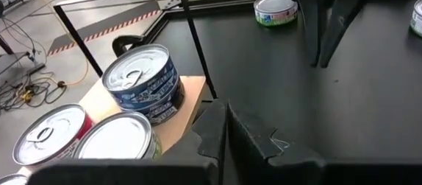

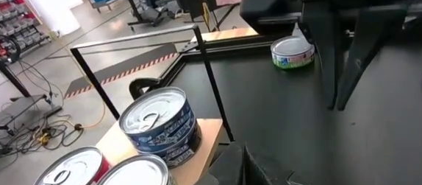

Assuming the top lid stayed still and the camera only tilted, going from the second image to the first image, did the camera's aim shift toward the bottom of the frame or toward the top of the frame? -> Toward the bottom of the frame
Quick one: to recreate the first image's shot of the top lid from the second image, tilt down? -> Yes
